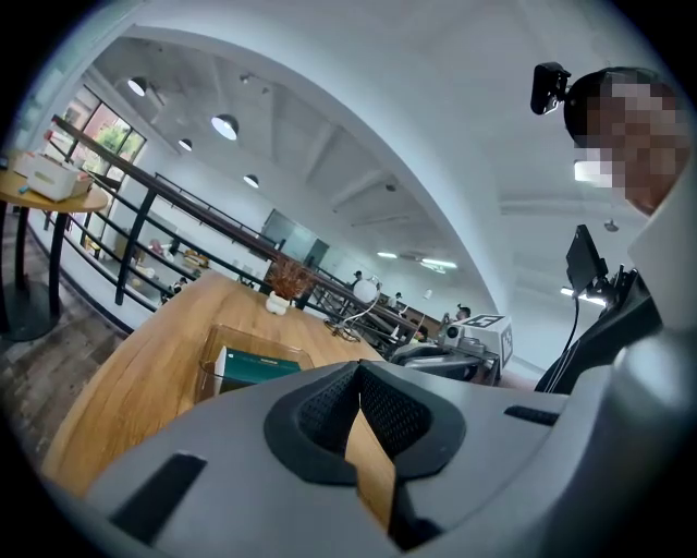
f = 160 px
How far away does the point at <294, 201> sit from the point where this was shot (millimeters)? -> Close to 5942 mm.
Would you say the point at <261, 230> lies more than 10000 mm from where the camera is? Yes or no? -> no
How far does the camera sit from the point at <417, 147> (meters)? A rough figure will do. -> Close to 1.33 m.
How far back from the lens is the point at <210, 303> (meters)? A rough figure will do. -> 0.46 m.
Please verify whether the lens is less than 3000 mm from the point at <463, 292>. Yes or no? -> no
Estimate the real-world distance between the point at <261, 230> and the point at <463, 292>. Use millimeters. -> Estimated: 7791 mm.
